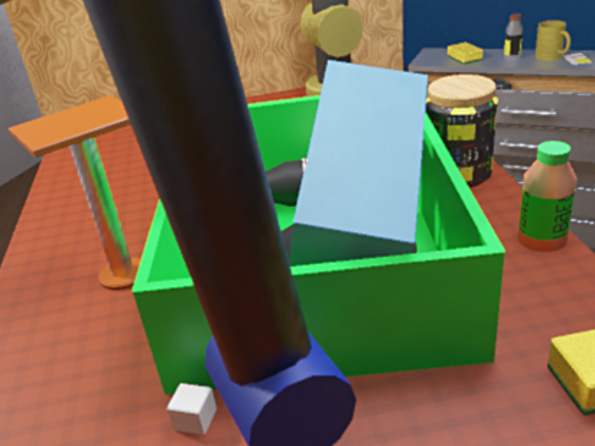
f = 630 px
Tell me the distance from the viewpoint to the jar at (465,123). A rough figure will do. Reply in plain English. The depth is 0.78 meters.
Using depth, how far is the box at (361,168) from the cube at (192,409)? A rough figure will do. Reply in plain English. 0.25 meters or so.
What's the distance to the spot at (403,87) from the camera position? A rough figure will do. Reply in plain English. Roughly 0.61 meters from the viewpoint.
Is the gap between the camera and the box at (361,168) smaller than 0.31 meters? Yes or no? No
